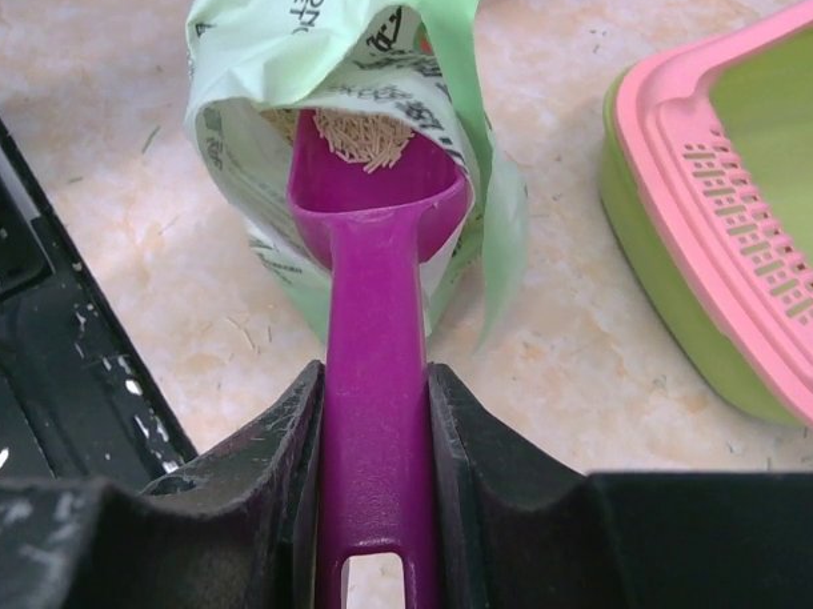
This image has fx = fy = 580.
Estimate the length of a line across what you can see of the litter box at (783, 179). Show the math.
Physical size: about 26.0 cm
Edge pixels: (783, 11), (783, 423)
Size in pixels = 423 - 11 = 412 px
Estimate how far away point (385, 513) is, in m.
0.10
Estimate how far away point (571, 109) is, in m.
0.48
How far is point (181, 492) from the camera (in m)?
0.07
